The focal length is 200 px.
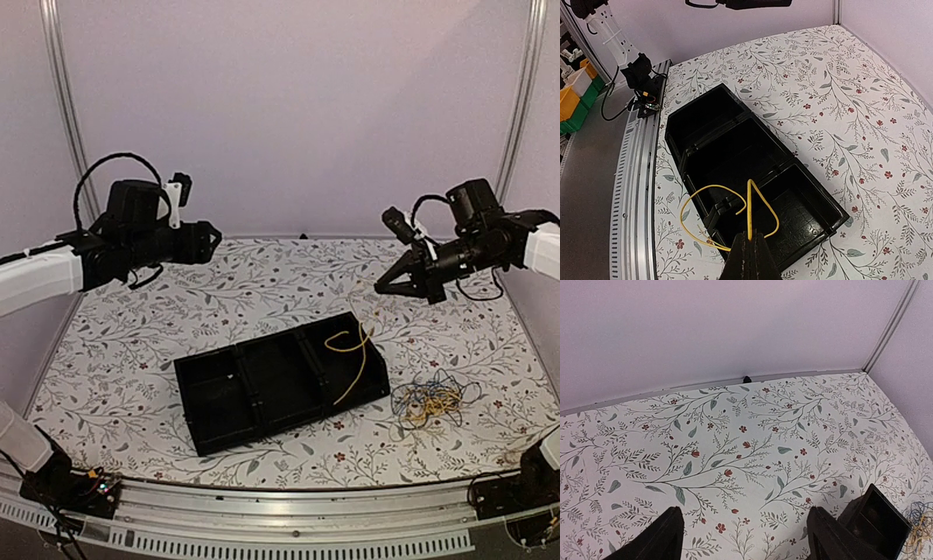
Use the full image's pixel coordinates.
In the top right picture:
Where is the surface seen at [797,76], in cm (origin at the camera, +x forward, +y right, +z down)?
(51.2, 13.7, -17.0)

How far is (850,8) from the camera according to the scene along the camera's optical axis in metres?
0.582

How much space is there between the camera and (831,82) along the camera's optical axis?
1.558 feet

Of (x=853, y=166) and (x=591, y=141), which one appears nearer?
(x=853, y=166)

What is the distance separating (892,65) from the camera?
476mm

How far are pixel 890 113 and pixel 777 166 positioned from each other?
32.8 cm

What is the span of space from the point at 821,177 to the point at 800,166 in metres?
0.093

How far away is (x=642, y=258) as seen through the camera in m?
0.308

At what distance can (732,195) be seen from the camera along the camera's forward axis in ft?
0.899

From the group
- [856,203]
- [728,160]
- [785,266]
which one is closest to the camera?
[785,266]

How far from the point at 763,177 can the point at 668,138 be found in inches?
9.76

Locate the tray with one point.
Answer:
(729, 140)

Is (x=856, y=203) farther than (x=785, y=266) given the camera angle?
Yes

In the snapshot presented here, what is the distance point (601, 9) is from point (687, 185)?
0.488 m

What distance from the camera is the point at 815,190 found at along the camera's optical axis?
259 mm

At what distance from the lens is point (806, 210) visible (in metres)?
0.308

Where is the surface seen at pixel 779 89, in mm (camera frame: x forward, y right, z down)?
(494, 84, -125)

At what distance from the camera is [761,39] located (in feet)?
2.196
